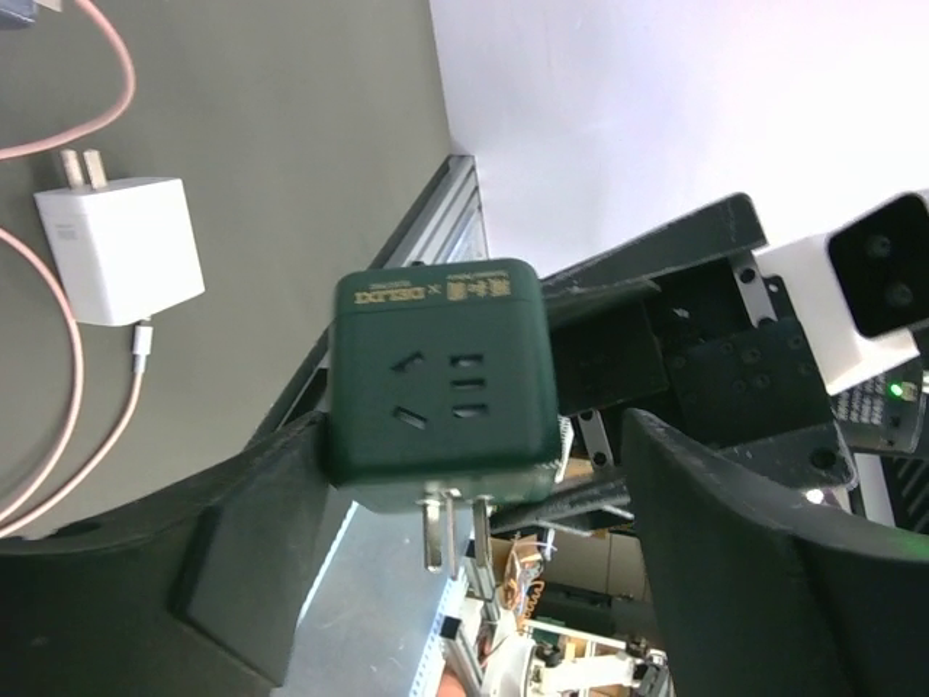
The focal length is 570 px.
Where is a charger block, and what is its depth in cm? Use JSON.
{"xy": [443, 395], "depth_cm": 13.3}
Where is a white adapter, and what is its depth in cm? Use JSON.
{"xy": [121, 235], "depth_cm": 23.8}
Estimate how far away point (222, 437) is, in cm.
35.3
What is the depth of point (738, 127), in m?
0.606
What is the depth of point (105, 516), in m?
0.082
